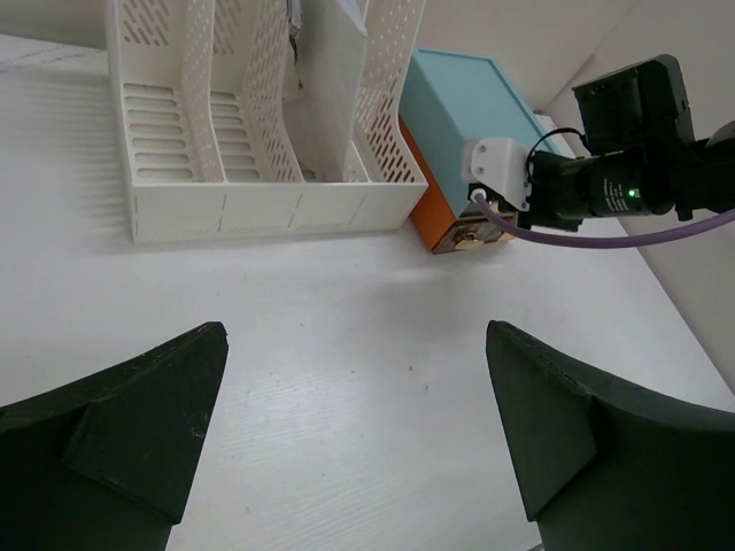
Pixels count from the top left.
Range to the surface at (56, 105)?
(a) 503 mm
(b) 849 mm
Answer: a
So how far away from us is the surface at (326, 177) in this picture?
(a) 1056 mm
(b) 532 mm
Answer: b
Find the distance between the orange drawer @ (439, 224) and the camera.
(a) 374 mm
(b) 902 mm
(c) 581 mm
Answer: c
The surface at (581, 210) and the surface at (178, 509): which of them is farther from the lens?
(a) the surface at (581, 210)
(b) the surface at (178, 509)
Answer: a
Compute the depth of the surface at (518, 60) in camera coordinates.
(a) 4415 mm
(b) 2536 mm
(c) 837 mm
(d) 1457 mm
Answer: c
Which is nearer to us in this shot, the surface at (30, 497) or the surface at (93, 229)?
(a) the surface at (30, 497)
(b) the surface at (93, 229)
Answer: a
